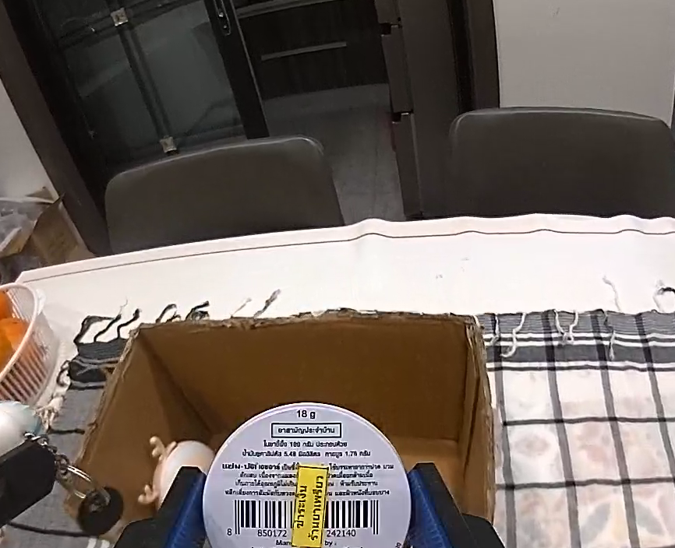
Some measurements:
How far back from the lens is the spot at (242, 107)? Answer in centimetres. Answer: 149.3 centimetres or so.
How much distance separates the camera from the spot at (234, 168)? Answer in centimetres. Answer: Around 66.7 centimetres.
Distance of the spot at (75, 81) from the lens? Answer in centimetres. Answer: Roughly 144.7 centimetres.
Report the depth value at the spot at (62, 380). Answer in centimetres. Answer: It's roughly 51.7 centimetres from the lens.
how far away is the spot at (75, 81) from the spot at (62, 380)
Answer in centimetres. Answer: ~138.4 centimetres
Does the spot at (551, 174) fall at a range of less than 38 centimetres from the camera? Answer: No
